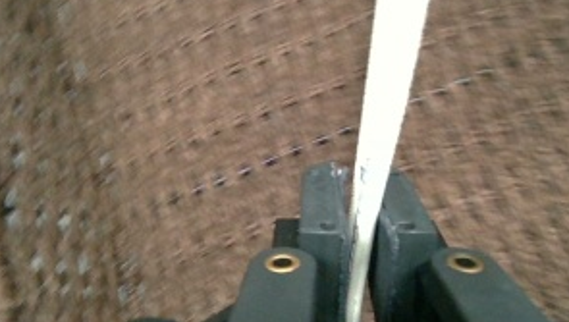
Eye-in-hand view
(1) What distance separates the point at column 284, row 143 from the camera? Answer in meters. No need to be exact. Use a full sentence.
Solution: The point at column 284, row 143 has a depth from the camera of 0.19 m.
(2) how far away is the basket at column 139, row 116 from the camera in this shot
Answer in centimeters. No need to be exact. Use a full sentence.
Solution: The camera sees the basket at column 139, row 116 at a depth of 21 cm.
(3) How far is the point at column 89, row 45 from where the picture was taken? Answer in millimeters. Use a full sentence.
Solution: The distance from the camera to the point at column 89, row 45 is 219 mm.
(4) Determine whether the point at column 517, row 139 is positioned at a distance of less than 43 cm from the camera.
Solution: Yes.
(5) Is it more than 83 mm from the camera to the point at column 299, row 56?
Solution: Yes.
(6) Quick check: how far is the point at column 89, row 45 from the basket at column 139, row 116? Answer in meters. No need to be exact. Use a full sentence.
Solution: Taking depth into account, the point at column 89, row 45 and the basket at column 139, row 116 are 0.05 m apart.
